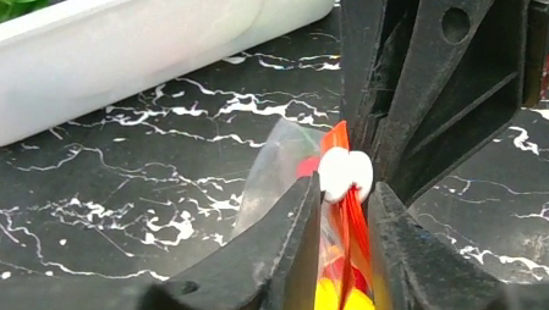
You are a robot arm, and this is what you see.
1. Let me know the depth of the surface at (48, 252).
Approximately 0.470 m.
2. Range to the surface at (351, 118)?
Approximately 0.159 m.
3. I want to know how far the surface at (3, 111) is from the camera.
Approximately 0.476 m.
